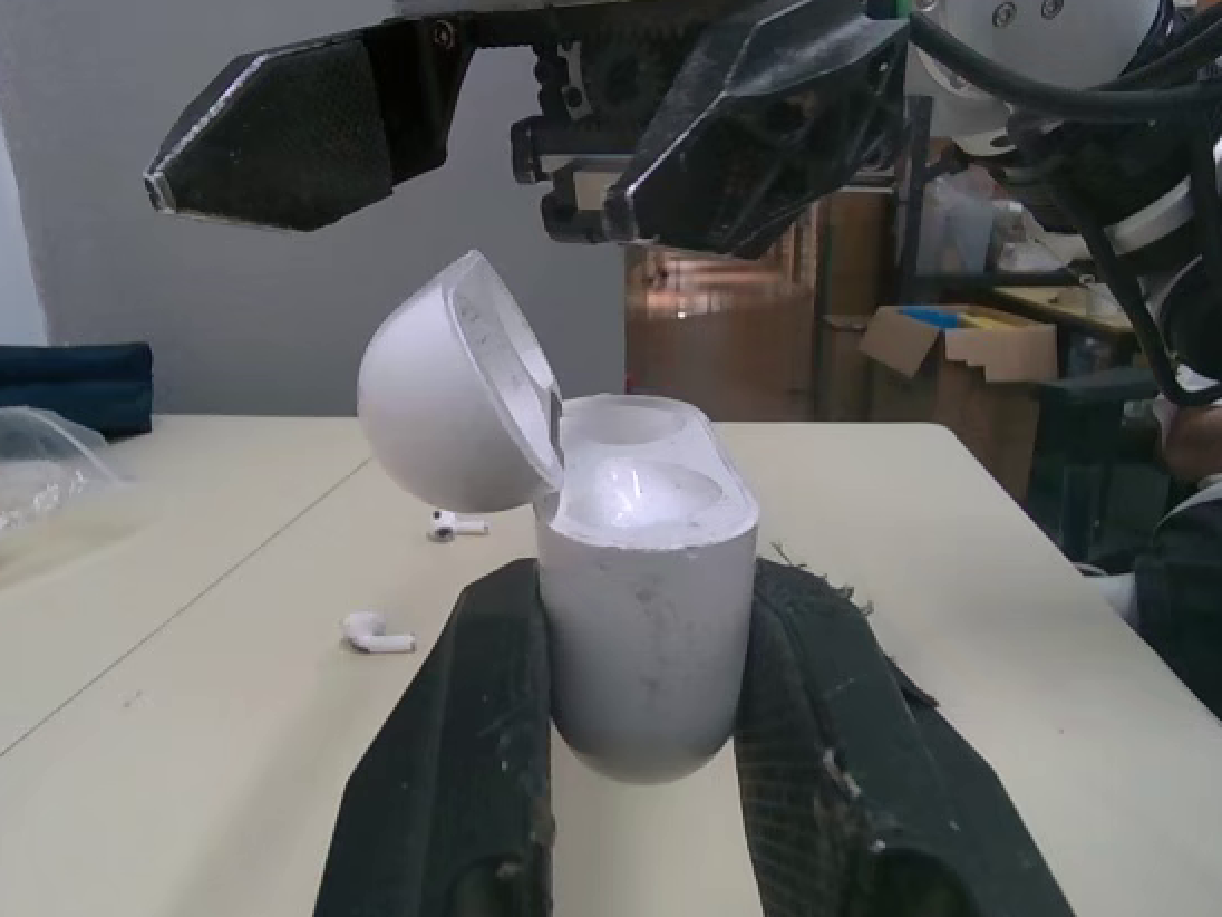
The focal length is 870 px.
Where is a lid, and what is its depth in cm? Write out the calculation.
Location: (458, 389)
Edges: (405, 303), (514, 505)
Size in the image = √((514 - 405)² + (505 - 303)²) = 230 px
Real size ≈ 2.0 cm
Distance from the camera = focal length × real size / size in the image = 870 × 2.0 / 230 = 7.6 cm
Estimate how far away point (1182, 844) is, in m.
0.240
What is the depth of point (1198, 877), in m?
0.228
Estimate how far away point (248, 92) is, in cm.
12.9
